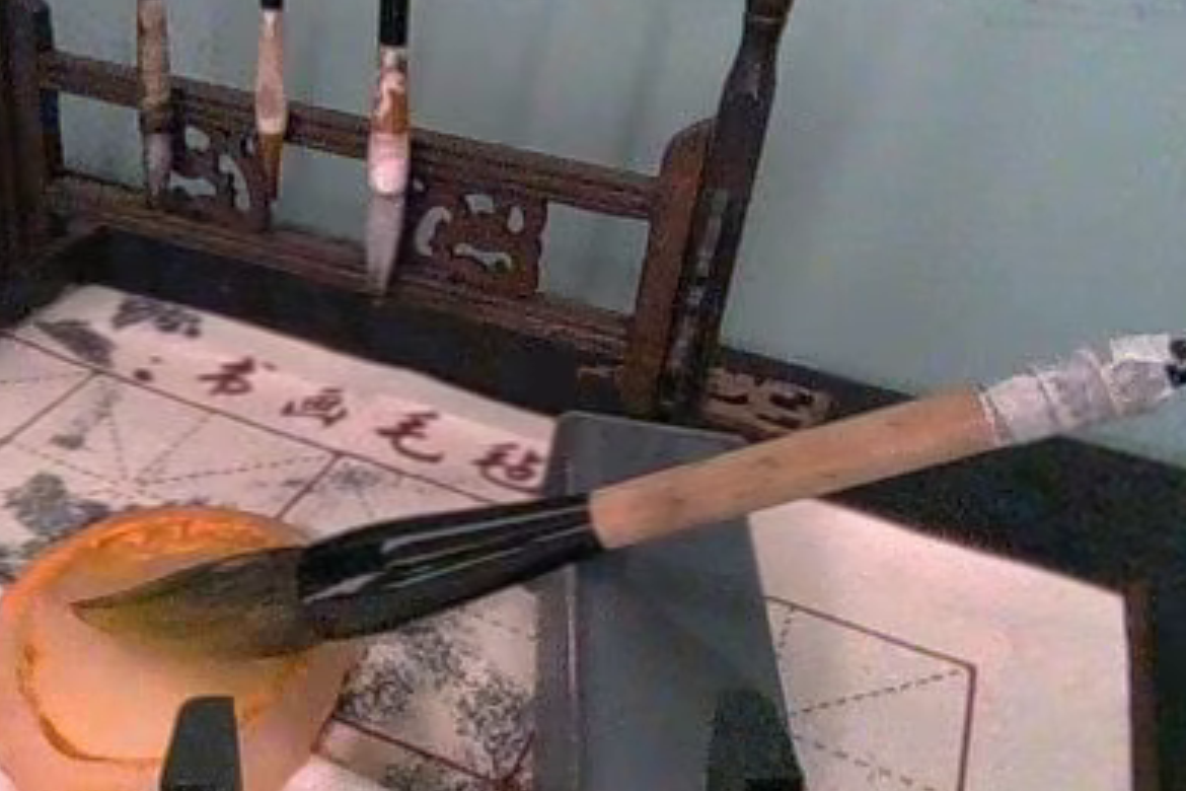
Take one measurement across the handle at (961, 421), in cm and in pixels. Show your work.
Actual span ≈ 11.4 cm
Endpoints: (595, 521), (1182, 361)
Apparent span = √((1182 − 595)² + (521 − 361)²) = 608 px
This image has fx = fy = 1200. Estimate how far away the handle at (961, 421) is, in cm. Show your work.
Distance = focal length × actual span ÷ apparent span = 1200 × 11.4 ÷ 608 = 22.5 cm
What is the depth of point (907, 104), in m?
0.42
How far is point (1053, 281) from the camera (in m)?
0.42
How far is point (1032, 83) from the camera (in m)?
0.40
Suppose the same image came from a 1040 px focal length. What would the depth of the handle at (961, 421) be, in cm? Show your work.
Distance = focal length × actual span ÷ apparent span = 1040 × 11.4 ÷ 608 = 19.5 cm
